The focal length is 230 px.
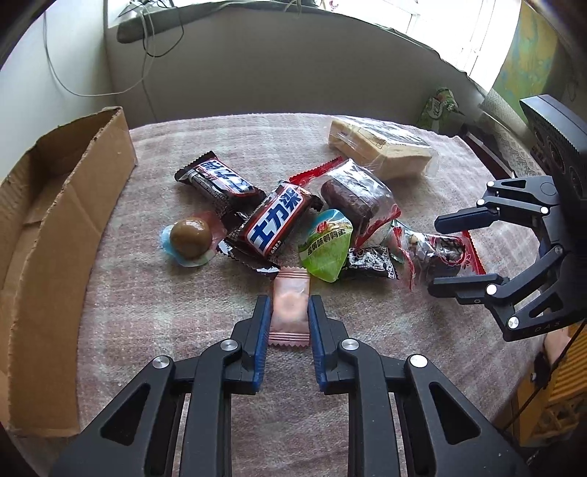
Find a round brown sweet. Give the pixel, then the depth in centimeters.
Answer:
(191, 236), 13.1 centimeters

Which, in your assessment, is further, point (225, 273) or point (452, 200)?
point (452, 200)

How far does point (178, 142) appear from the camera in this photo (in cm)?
20.4

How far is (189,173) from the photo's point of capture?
15.7 cm

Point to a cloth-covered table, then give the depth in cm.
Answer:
[146,330], 10.6 cm

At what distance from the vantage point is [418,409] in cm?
4.6

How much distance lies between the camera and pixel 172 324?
0.367ft

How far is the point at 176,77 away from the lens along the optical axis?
43.4 cm

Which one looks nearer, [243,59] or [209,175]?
[209,175]

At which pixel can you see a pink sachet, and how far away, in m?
(289, 315), 0.119 m

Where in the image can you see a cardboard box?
(73, 191)

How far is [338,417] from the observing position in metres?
0.095

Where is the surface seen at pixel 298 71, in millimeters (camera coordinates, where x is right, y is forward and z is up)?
(26, 518, 504)

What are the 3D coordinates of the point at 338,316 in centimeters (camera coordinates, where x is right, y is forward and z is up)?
(2.9, 12.9, -4.4)

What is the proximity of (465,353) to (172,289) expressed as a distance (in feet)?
0.708

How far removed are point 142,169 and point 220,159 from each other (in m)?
0.080

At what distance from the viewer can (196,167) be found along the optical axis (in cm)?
16.2

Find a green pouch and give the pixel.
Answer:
(325,246)

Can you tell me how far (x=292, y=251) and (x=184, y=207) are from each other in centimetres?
9.0

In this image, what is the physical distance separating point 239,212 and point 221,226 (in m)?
0.016

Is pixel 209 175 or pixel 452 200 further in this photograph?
pixel 452 200

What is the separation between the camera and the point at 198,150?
199mm
